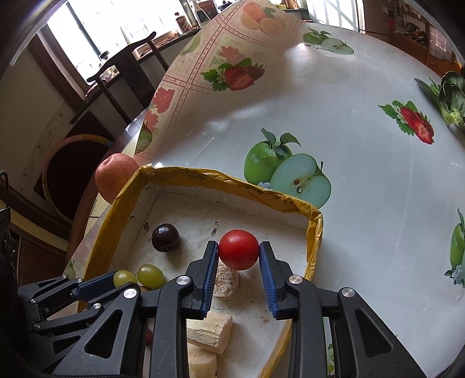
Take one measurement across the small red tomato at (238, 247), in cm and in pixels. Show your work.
Physical span: about 2.8 cm
Edge pixels: (238, 229), (238, 270)
Span in the image = 270 - 229 = 41 px
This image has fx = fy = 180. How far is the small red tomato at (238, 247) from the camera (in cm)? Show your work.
Depth = focal length * physical span / span in the image = 180 * 2.8 / 41 = 12.3 cm
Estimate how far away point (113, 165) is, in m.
0.186
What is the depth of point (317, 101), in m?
0.168
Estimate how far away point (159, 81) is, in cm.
82.2
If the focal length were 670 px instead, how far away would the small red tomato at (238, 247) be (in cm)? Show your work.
Depth = focal length * physical span / span in the image = 670 * 2.8 / 41 = 45.8 cm
